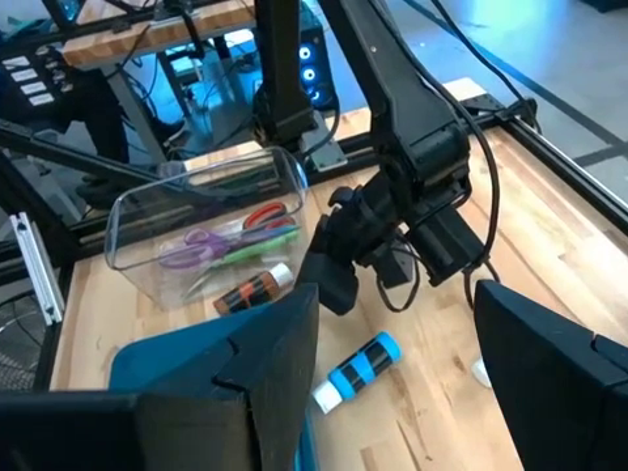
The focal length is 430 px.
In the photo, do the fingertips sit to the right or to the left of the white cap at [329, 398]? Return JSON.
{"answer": "right"}
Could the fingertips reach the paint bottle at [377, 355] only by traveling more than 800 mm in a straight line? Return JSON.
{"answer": false}
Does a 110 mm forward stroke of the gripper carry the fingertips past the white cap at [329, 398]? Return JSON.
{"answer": false}
